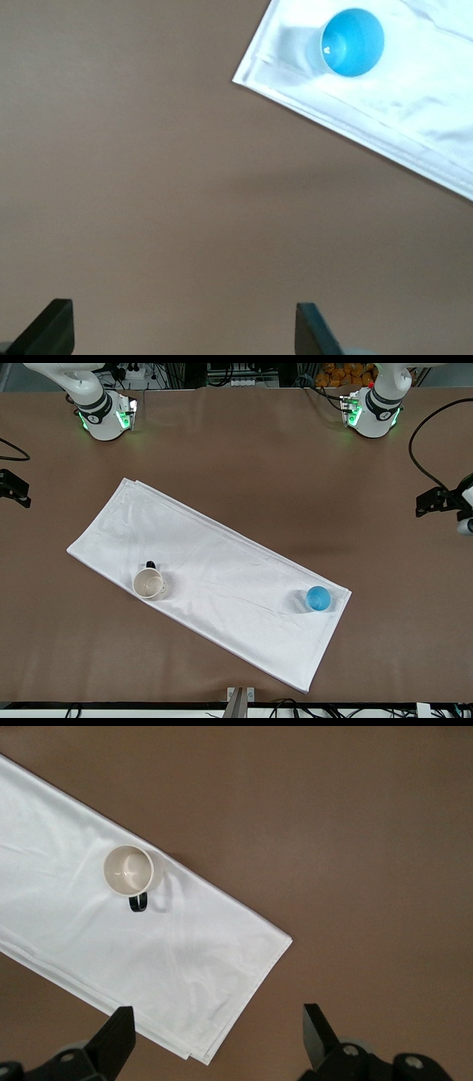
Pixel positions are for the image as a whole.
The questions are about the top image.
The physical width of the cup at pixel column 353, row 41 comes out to 9.5 cm.
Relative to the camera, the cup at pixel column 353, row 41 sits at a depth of 48.3 cm.
